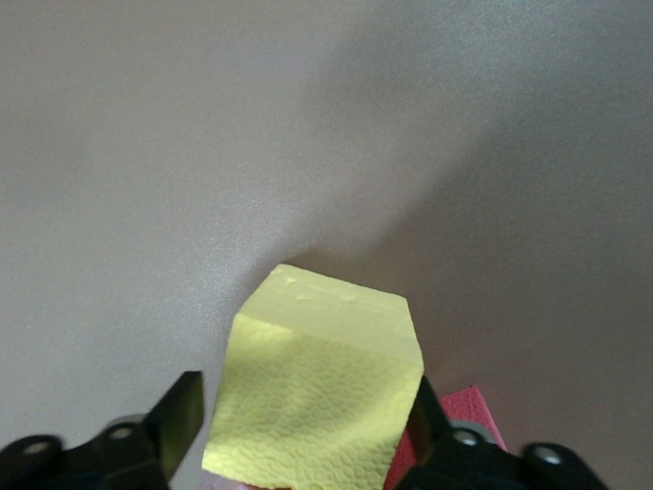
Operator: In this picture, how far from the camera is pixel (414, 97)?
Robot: 6.3 inches
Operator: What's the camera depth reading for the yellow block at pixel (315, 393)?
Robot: 4.8 inches
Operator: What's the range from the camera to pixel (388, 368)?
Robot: 4.6 inches
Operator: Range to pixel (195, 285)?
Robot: 7.3 inches
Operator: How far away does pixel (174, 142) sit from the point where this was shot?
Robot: 6.9 inches
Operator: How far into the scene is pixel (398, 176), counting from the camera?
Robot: 6.6 inches
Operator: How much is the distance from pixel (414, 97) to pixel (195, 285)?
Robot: 5.1 inches
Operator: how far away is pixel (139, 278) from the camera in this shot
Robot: 7.4 inches
